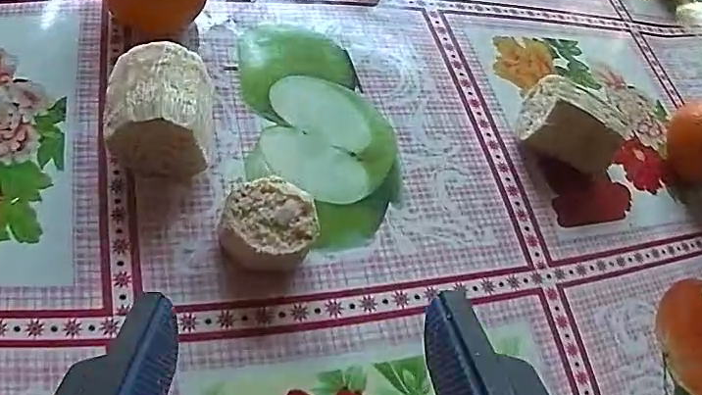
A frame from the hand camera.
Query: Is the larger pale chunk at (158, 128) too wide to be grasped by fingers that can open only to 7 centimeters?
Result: no
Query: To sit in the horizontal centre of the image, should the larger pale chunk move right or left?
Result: right
